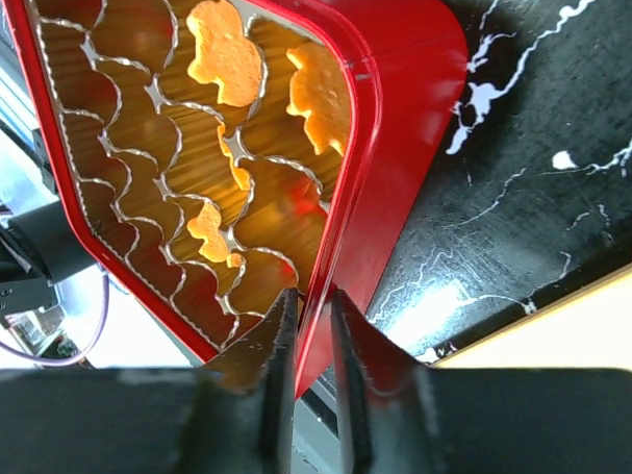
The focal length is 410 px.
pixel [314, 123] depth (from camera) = 128 mm
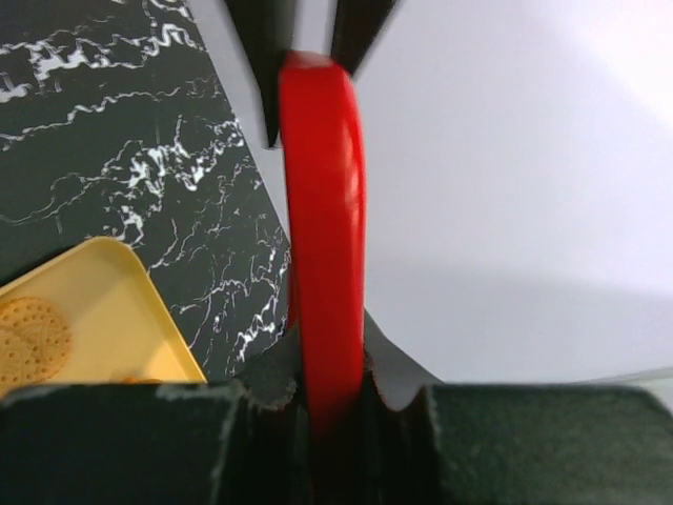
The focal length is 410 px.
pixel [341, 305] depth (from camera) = 75 mm
